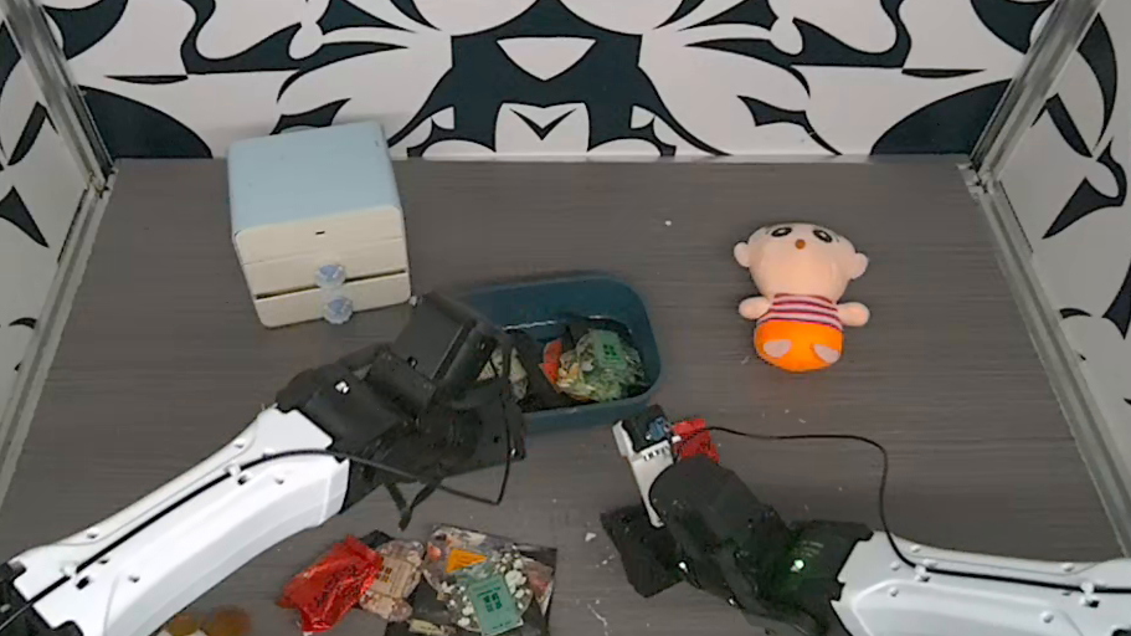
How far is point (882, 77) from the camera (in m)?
1.173
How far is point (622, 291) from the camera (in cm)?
102.0
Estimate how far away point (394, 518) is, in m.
0.649
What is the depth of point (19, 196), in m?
1.093
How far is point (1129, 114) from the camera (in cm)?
100.7
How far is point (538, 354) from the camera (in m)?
1.006
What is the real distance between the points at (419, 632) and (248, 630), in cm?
15.7
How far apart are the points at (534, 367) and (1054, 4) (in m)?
0.734
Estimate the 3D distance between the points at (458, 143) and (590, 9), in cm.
25.9
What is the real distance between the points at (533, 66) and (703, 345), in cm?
39.8
